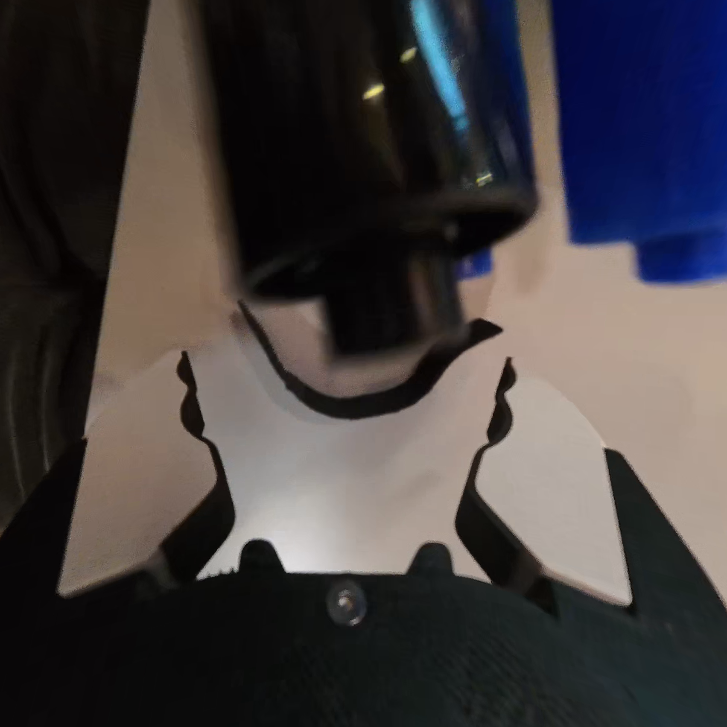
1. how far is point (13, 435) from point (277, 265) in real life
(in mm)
Best guess: 226 mm.
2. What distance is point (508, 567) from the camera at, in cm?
That's 6.6 cm.
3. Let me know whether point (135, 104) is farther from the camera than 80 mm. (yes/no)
Yes
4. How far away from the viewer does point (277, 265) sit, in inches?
Roughly 5.4 in.
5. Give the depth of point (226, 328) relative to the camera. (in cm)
About 15.8 cm.
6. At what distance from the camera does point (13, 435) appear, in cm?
Roughly 21.4 cm.
